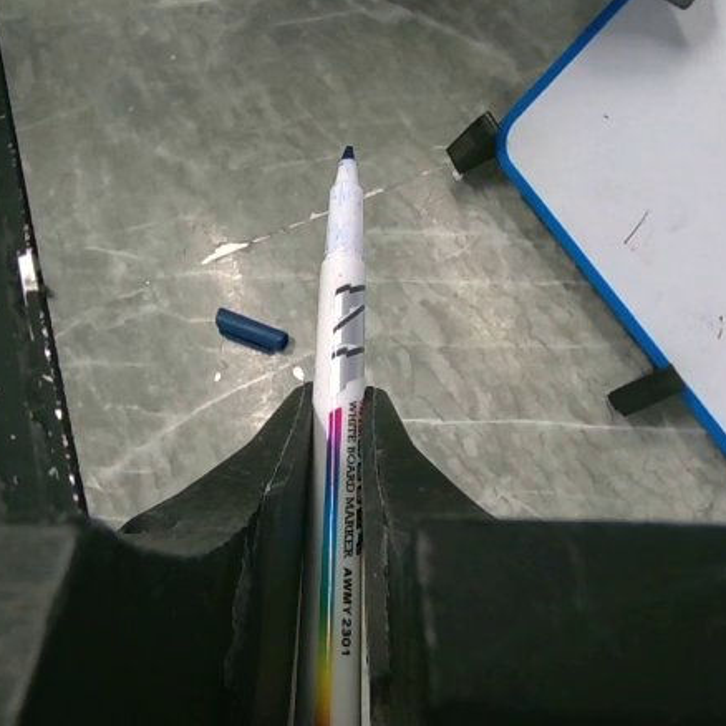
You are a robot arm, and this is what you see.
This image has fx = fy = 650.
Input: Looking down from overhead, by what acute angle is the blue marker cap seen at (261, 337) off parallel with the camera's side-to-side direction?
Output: 22°
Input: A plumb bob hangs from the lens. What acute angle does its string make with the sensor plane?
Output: 74°
